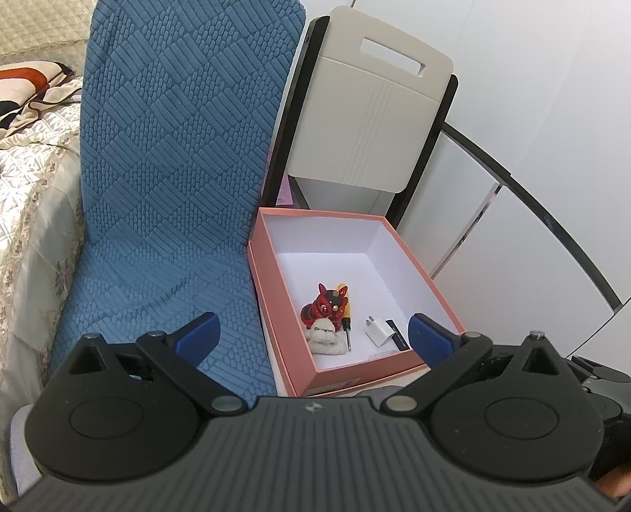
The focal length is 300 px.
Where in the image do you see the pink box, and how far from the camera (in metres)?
(276, 284), 0.459 metres

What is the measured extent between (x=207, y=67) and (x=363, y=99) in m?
0.286

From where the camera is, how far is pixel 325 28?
1.280 feet

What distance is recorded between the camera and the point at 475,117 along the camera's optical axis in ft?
1.635

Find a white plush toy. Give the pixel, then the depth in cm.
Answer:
(325, 339), 48.5 cm

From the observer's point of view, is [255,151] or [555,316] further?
[255,151]

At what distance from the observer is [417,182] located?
2.083 feet

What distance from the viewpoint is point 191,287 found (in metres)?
0.531

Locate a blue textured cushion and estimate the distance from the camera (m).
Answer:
(174,158), 0.483 m

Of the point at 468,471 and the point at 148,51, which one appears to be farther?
the point at 148,51

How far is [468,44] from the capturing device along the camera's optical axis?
475 mm

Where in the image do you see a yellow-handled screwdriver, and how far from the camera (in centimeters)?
(345, 315), 54.6 centimeters

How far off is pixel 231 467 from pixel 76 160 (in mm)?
713

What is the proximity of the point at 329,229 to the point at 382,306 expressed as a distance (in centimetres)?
20.5

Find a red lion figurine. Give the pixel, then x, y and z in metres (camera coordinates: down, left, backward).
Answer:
(323, 307), at (0.100, -0.013, -0.507)

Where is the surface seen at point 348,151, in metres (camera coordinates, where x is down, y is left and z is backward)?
(-0.196, -0.062, -0.558)

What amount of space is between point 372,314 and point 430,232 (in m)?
0.235

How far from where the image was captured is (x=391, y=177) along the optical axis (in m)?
0.619

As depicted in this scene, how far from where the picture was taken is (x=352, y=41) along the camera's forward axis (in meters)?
0.418

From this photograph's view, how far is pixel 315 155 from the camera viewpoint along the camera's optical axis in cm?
54.8

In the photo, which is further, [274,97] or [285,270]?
[285,270]

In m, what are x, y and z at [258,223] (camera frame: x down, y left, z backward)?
(-0.053, 0.116, -0.579)

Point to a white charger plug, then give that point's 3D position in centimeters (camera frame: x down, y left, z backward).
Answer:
(379, 329), at (14.8, -11.8, -53.1)
